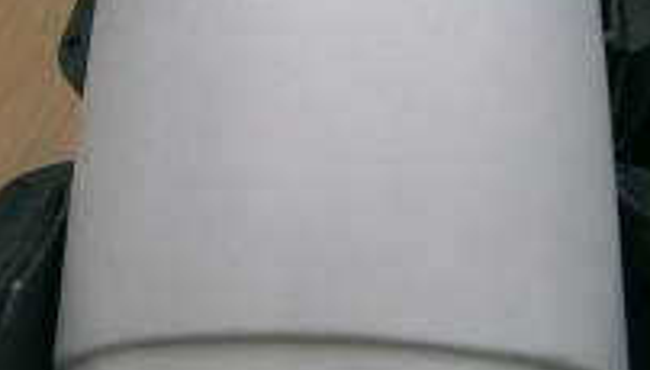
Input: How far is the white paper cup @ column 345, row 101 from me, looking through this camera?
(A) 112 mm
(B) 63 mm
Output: (B)
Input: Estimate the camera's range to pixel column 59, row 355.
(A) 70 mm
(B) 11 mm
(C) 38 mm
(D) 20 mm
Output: (A)
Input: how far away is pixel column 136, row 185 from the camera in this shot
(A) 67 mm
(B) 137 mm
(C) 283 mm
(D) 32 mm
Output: (A)
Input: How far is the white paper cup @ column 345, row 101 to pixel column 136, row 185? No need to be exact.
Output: 22 mm
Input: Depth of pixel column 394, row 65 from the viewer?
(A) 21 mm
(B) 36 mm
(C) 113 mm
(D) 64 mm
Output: (D)
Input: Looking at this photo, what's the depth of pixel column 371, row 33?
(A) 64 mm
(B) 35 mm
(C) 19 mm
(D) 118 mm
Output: (A)
